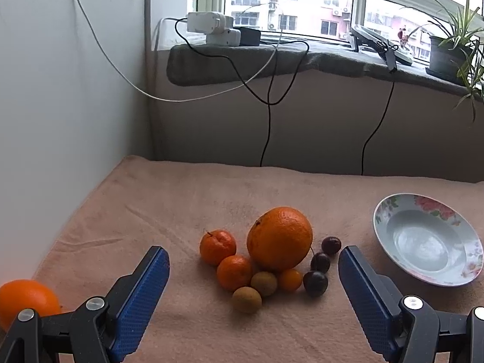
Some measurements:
Work out which of the orange at [279, 239] and the floral plate is closer to the camera. The orange
how wide would u say the orange at [279, 239] is 0.070m
please estimate depth for the windowsill 0.512m
